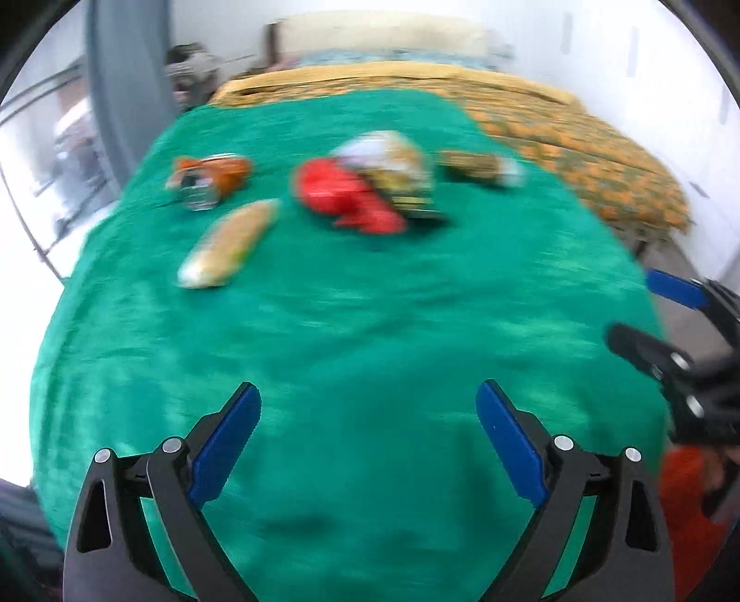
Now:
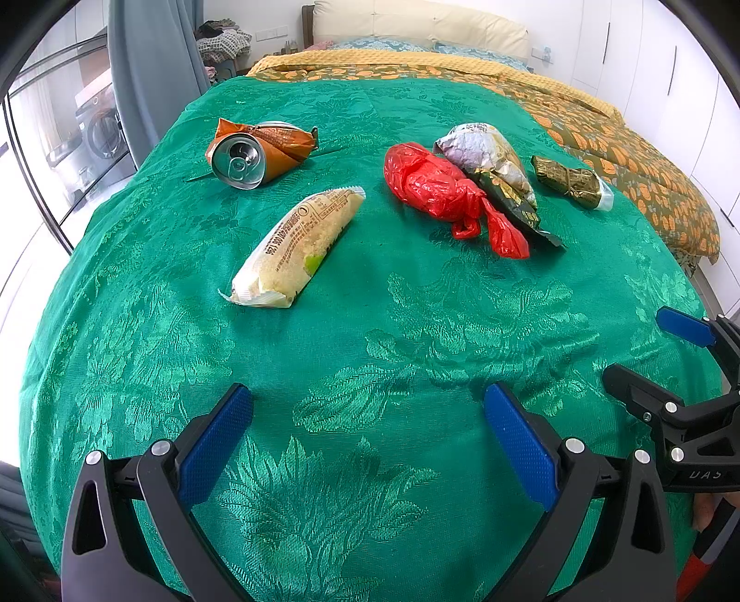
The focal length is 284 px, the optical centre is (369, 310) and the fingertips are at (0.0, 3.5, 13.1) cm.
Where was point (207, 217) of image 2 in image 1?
[174, 233]
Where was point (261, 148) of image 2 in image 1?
[211, 177]
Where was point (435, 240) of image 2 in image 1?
[332, 229]
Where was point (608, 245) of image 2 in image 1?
[501, 214]
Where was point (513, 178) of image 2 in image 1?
[403, 171]
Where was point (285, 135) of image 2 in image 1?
[229, 164]
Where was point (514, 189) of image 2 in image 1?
[401, 181]
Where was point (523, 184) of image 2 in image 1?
[411, 176]
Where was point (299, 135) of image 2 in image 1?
[240, 163]
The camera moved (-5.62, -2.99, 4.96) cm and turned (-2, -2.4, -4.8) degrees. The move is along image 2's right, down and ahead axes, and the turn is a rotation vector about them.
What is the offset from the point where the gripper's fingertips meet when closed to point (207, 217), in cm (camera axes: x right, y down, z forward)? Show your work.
Same point in image 1: (174, 233)
Lens distortion: too large to triangulate
Depth: about 18.4 cm
Right of the camera: about -12.4 cm
Down from the camera: about -7.1 cm
Offset = (right, down, depth) - fingertips = (-12.4, -7.1, 18.4) - (0.0, 3.5, 13.1) = (-12.4, -10.6, 5.3) cm
Would closing now pinch that exact spot? no
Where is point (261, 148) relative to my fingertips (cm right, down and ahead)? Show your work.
Same point in image 1: (211, 177)
Lens distortion: too large to triangulate
Depth: about 17.6 cm
Right of the camera: about -8.0 cm
Down from the camera: about -12.0 cm
Offset = (right, down, depth) - fingertips = (-8.0, -12.0, 17.6) - (0.0, 3.5, 13.1) = (-8.0, -15.5, 4.5) cm
Would closing now pinch that exact spot? no
